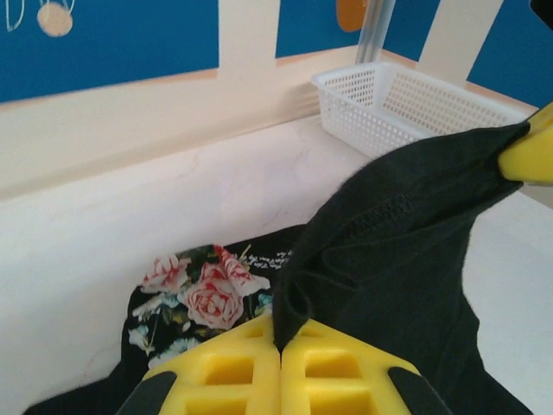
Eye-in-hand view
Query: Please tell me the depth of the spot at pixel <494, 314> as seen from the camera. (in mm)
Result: approx. 402 mm
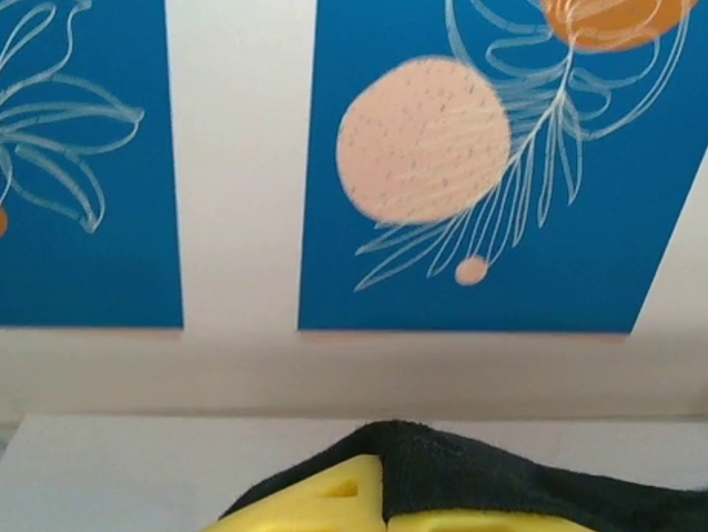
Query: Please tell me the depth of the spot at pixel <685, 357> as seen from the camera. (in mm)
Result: approx. 770 mm
